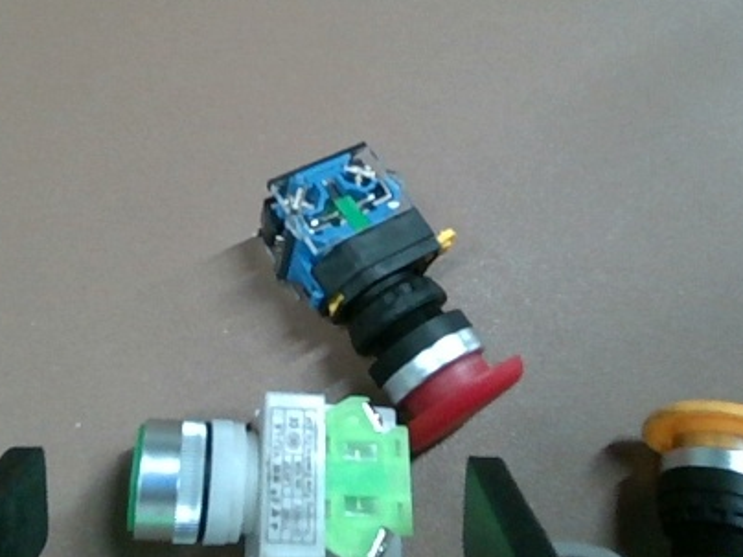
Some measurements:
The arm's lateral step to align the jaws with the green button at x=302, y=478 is 1.0 centimetres right.
